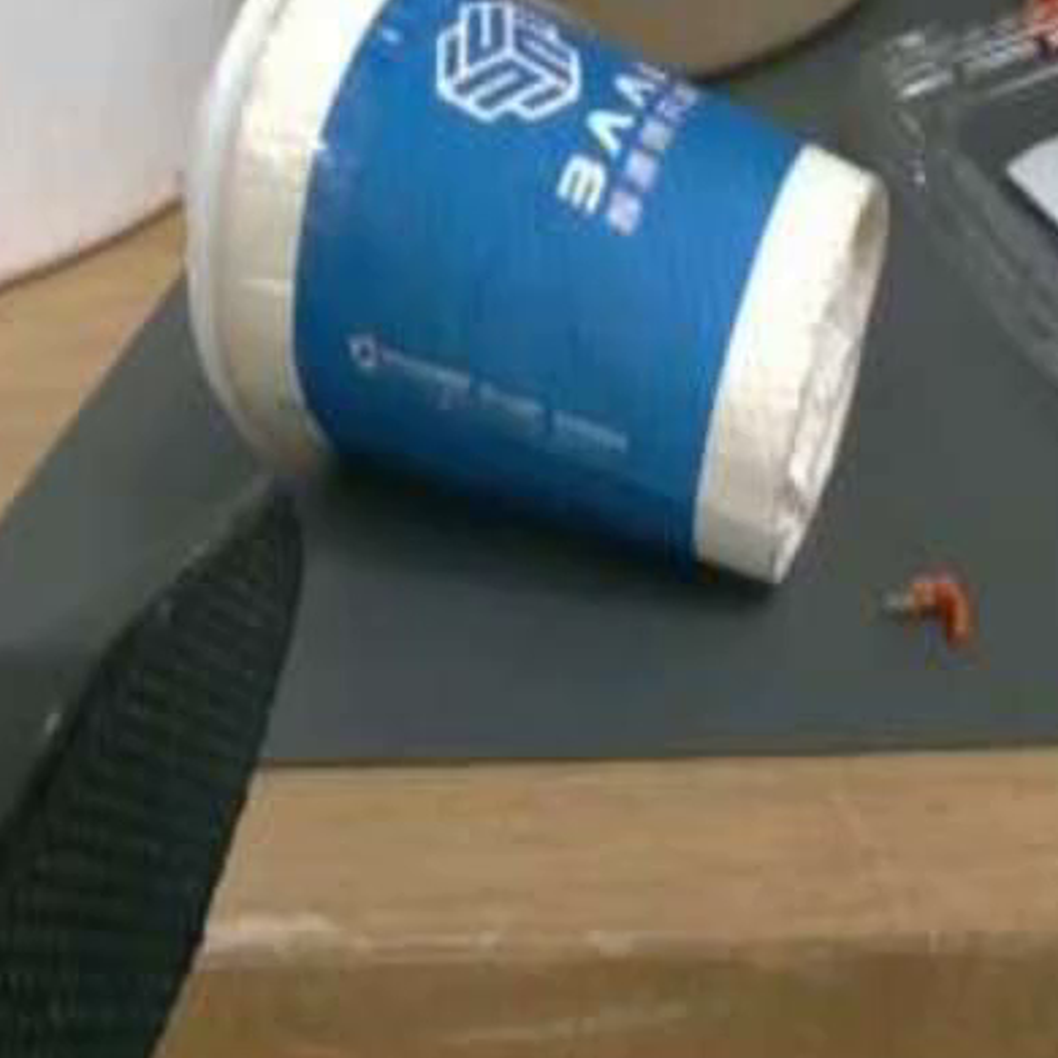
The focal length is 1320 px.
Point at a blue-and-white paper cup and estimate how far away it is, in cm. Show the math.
Location: (508, 267)
Edge pixels: (196, 146), (868, 308)
Apparent size = √((868 - 196)² + (308 - 146)²) = 691 px
Real size ≈ 13.1 cm
Depth = focal length · real size / apparent size = 1320 · 13.1 / 691 = 25.0 cm
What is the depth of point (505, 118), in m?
0.24
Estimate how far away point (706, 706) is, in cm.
22.8
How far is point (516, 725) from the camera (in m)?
0.23
